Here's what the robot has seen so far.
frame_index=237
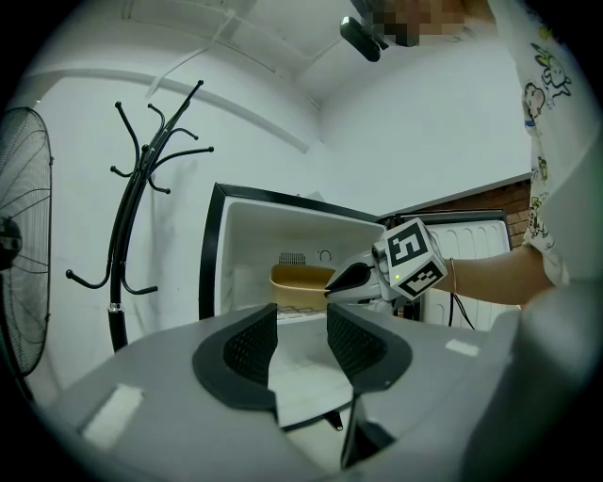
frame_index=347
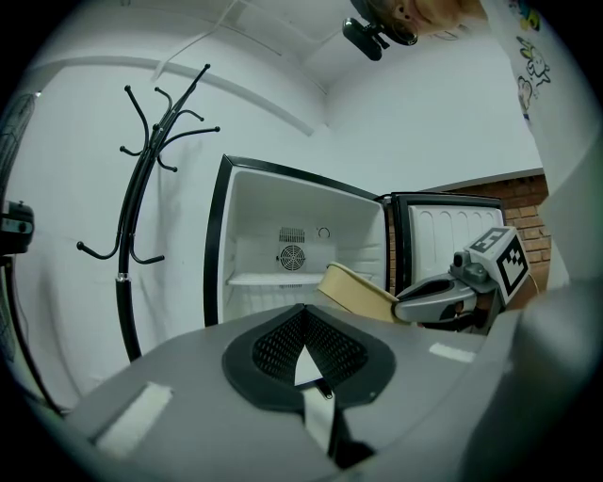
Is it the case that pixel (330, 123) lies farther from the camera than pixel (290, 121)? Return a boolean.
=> True
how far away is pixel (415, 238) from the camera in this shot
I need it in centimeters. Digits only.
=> 29.3
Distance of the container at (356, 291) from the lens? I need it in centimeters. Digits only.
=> 17.5
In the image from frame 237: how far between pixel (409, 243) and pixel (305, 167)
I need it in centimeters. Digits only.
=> 97.3
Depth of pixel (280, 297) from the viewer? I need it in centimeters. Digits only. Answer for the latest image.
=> 42.7
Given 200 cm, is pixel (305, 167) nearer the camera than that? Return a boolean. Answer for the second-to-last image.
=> True
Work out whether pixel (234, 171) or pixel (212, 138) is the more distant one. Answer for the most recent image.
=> pixel (212, 138)
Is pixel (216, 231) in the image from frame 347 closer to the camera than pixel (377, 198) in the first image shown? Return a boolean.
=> True
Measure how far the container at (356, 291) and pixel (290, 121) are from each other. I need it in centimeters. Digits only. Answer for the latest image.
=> 119.3
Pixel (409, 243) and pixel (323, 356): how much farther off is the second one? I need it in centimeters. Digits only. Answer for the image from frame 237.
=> 21.9
